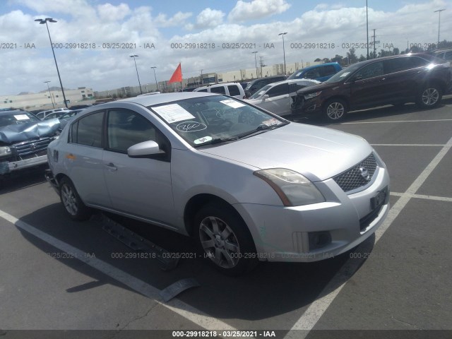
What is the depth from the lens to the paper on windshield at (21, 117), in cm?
927.0
